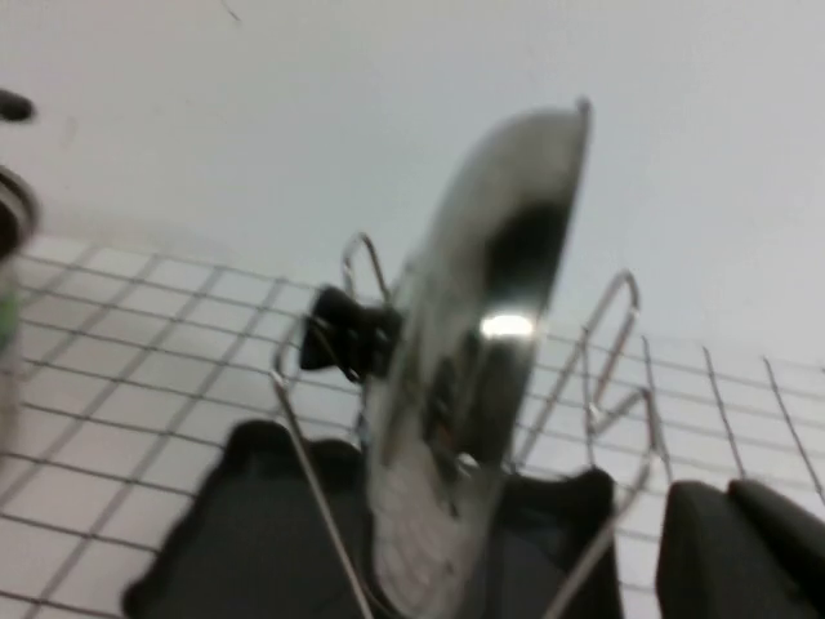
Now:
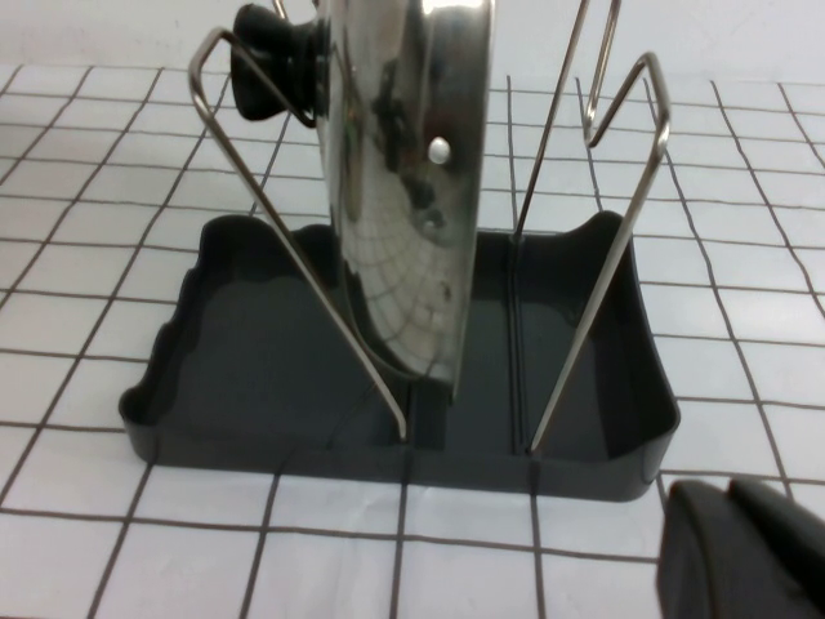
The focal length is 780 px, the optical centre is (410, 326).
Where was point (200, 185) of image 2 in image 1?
[234, 381]
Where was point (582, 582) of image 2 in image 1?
out of view
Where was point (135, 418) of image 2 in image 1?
[133, 610]
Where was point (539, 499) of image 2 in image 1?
out of view
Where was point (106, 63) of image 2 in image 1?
[171, 255]
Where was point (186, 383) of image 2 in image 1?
[184, 578]
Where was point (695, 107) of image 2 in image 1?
[686, 370]
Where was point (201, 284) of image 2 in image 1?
[218, 482]
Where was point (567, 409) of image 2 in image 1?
out of view
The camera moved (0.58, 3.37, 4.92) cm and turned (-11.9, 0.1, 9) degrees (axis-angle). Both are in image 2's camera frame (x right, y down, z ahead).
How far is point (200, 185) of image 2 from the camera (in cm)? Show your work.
In image 1: (234, 381)
Lens distortion: small
With the camera's turn undone = (234, 381) rotated by (11.9, -0.1, -9) degrees = (230, 246)
Shift in y = 246 - 185 = 61 px
Pixels from centre = 246 - 326 = -80 px
Depth = (focal length * move down - pixels from centre * move ahead) / shift = (780 * 3.37 - (-80) * 4.92) / 61 = (2628.6 - (-393.6)) / 61 = 3022.2 / 61 = 49.5 cm
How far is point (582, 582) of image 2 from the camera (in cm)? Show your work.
In image 1: out of view, so can't triangulate
Estimated depth ≈ 32.2 cm
